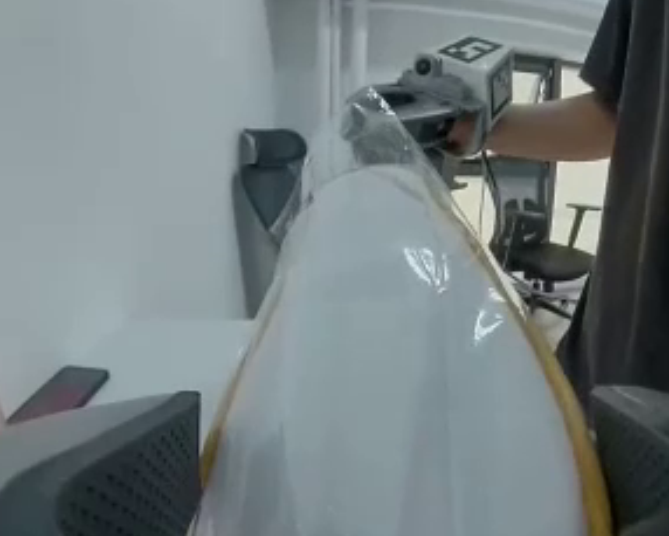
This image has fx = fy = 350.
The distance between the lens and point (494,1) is 1.7 metres.
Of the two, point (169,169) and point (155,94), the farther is point (169,169).
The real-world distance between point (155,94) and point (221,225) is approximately 0.6 metres.
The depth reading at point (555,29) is 1.9 metres.
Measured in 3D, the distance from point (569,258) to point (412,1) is 1.9 metres.
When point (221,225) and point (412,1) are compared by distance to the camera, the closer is point (221,225).
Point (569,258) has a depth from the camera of 1.8 metres.
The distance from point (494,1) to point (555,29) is 0.6 metres.
